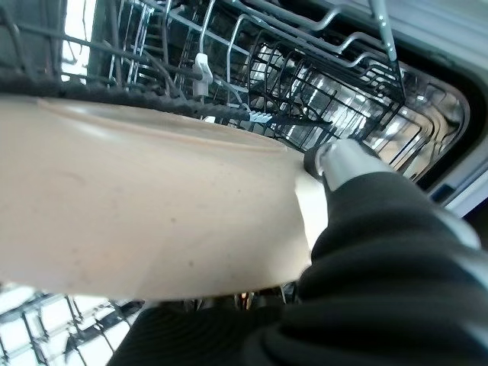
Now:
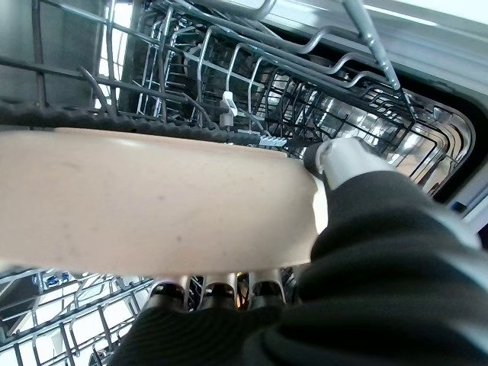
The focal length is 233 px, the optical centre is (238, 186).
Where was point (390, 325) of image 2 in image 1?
on the gripper
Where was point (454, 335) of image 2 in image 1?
on the gripper
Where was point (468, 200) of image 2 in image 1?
[458, 182]
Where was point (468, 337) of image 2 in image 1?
on the gripper
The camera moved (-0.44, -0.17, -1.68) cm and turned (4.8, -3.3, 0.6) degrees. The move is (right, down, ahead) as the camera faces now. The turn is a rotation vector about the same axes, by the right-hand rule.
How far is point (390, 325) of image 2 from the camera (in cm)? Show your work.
In image 1: it moves with the camera, so can't triangulate
Estimated depth ≈ 4.0 cm
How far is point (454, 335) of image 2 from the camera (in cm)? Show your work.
In image 1: it moves with the camera, so can't triangulate
Estimated depth ≈ 3.7 cm
